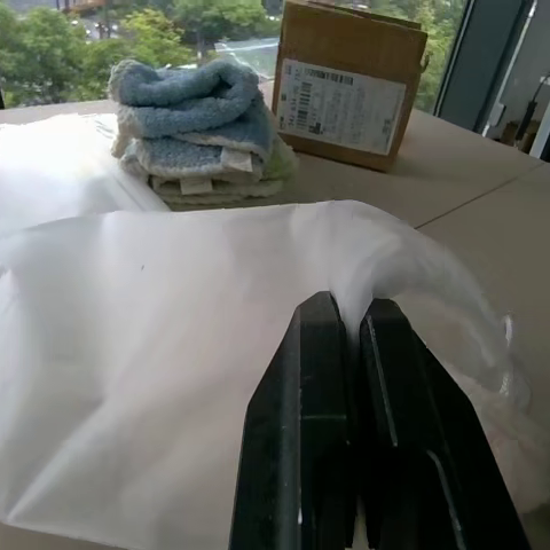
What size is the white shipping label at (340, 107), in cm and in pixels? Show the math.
True size ≈ 12.1 cm
Edges: (280, 95), (398, 120)
Size in pixels = sqrt((398 - 280)^2 + (120 - 95)^2) = 121 px
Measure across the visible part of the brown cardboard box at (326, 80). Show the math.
True size ≈ 13.7 cm
Edges: (276, 69), (412, 100)
Size in pixels = sqrt((412 - 276)^2 + (100 - 69)^2) = 139 px
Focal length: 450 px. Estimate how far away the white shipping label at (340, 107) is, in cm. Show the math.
Depth = focal length * true size / size in pixels = 450 * 12.1 / 121 = 45.0 cm
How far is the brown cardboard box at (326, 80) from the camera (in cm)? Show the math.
Depth = focal length * true size / size in pixels = 450 * 13.7 / 139 = 44.4 cm
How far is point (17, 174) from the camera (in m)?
0.346
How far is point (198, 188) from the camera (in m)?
0.359
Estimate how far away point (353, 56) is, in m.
0.423
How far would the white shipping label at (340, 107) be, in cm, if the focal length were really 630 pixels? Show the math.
Depth = focal length * true size / size in pixels = 630 * 12.1 / 121 = 63.0 cm
